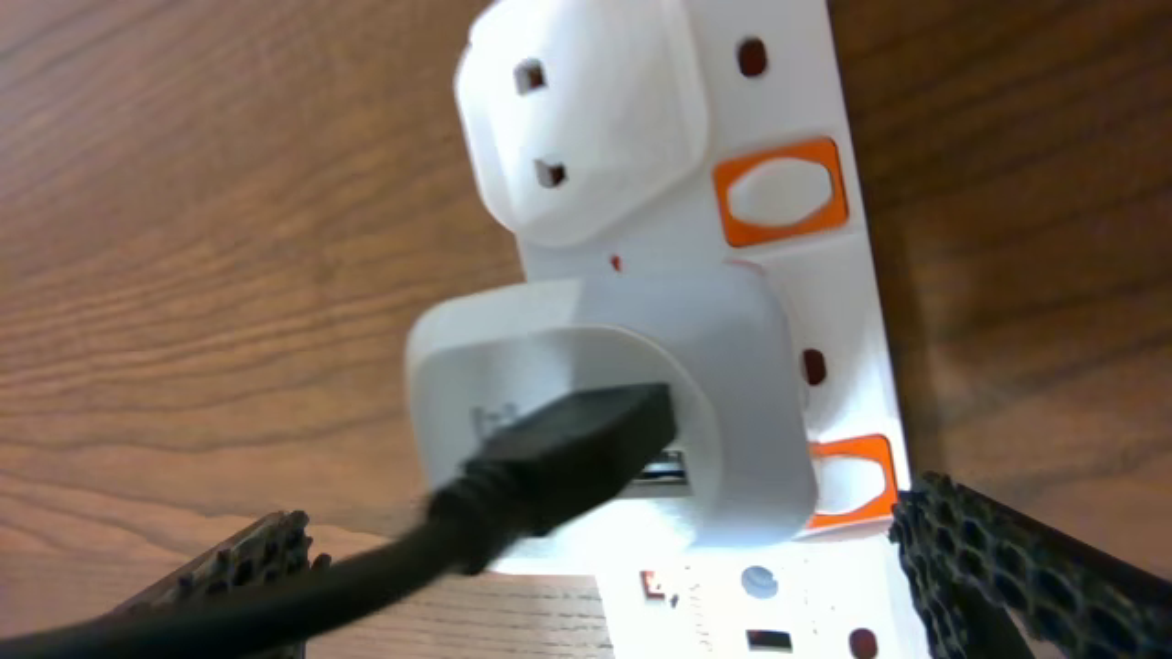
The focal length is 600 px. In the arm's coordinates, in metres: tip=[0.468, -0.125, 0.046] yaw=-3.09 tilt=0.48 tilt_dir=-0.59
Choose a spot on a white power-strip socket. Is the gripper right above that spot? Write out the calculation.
White power-strip socket: at (652, 110)
Where the gripper would land: (579, 544)
Offset right in the picture ≈ 0.004 m
Offset up in the picture ≈ 0.071 m
Picture right, in the arm's axes = (cos(yaw), sin(yaw)) = (cos(-3.09), sin(-3.09)) = (-0.999, -0.052)
Picture up, in the arm's axes = (-sin(yaw), cos(yaw)) = (0.052, -0.999)
Move = offset right × picture right + offset up × picture up = 0.004 × (-0.999, -0.052) + 0.071 × (0.052, -0.999) = (0.000, -0.071) m
Goal = tip + move = (0.468, -0.125) + (0.000, -0.071) = (0.468, -0.196) m
Distance to move = √(0.000² + (-0.071)²) = 0.071 m
Lined up (within 0.02 m)? 0.071 ≥ 0.02, so no
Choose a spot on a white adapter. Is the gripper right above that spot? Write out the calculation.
White adapter: at (515, 346)
Where the gripper would land: (579, 544)
Offset right in the picture ≈ -0.008 m
Offset up in the picture ≈ 0.032 m
Picture right, in the arm's axes = (cos(yaw), sin(yaw)) = (cos(-3.09), sin(-3.09)) = (-0.999, -0.052)
Picture up, in the arm's axes = (-sin(yaw), cos(yaw)) = (0.052, -0.999)
Move = offset right × picture right + offset up × picture up = -0.008 × (-0.999, -0.052) + 0.032 × (0.052, -0.999) = (0.010, -0.032) m
Goal = tip + move = (0.468, -0.125) + (0.010, -0.032) = (0.478, -0.157) m
Distance to move = √(0.010² + (-0.032)²) = 0.034 m
Lined up (within 0.02 m)? 0.034 ≥ 0.02, so no
